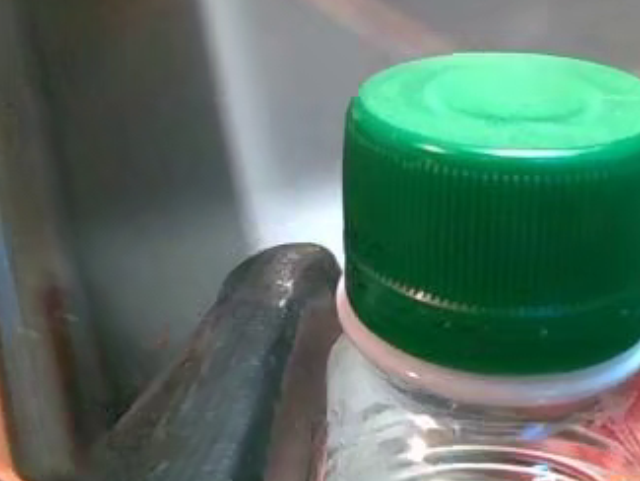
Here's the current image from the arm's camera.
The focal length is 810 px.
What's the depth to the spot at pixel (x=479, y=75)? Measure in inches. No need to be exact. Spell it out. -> Three inches.
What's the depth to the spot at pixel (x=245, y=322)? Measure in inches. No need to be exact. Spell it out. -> Three inches.
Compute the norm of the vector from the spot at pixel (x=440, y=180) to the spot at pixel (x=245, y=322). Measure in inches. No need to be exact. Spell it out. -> One inch.
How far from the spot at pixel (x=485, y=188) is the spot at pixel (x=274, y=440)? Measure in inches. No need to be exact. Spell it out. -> One inch.
